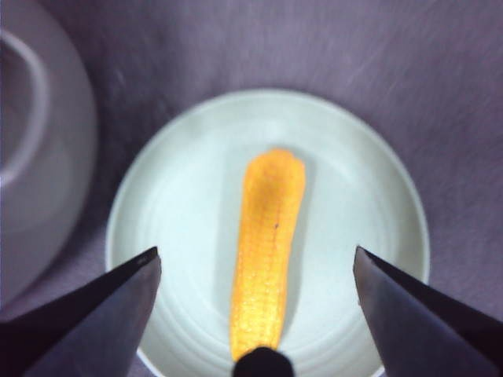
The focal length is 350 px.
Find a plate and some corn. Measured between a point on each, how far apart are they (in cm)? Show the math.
Plate: at (177, 203), depth ≈ 25.3 cm
Corn: at (275, 180), depth ≈ 21.5 cm
Difference across the image ≈ 7.0 cm
Depth difference = 25.3 − 21.5 = 3.8 cm
Straight-line distance = √(difference across the image² + depth difference²) = √(7.0² + 3.8²) = 8.0 cm
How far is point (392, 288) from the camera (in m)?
0.103
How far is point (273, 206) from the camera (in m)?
0.213
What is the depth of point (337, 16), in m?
0.272
